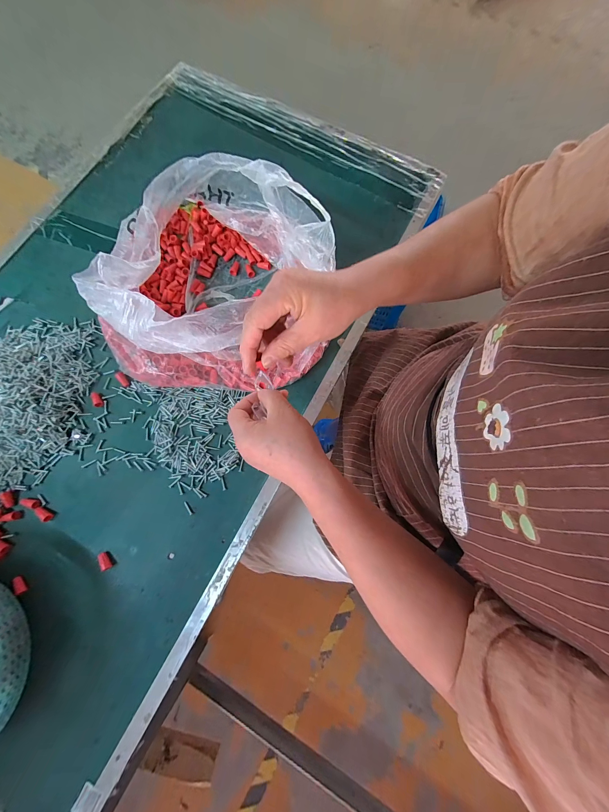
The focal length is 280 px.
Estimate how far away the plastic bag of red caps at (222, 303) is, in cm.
41.3
